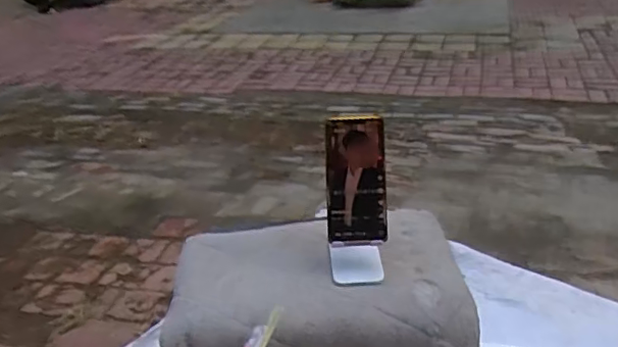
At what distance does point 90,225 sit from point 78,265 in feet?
0.582

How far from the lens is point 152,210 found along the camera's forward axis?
1672 millimetres

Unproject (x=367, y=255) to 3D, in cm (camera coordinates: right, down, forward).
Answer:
(7.5, 10.5, 73.5)

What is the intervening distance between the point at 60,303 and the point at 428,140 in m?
1.452

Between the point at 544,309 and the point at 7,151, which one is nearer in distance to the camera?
the point at 544,309

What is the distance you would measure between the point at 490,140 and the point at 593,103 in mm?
691

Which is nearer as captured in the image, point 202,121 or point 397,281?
point 397,281

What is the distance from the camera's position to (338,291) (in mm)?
707

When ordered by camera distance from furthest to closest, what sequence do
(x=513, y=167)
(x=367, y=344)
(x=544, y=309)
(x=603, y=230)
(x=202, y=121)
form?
(x=202, y=121) → (x=513, y=167) → (x=603, y=230) → (x=544, y=309) → (x=367, y=344)

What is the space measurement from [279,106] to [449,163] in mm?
947

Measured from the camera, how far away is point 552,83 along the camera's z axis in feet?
8.924

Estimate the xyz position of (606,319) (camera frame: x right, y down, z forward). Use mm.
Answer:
(600, 295, 1163)

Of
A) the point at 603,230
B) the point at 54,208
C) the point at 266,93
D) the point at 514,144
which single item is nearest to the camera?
the point at 603,230

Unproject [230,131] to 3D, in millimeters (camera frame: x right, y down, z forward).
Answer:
(-320, -173, 2363)

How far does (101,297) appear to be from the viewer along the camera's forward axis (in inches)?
54.63

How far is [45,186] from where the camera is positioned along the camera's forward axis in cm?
178.8

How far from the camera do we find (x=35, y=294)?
4.619 feet

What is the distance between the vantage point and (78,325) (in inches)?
52.30

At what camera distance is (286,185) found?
67.65 inches

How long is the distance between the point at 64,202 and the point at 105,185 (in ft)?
0.472

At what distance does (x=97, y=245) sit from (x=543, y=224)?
46.75 inches

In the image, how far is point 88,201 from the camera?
1725mm

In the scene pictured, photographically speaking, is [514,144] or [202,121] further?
[202,121]
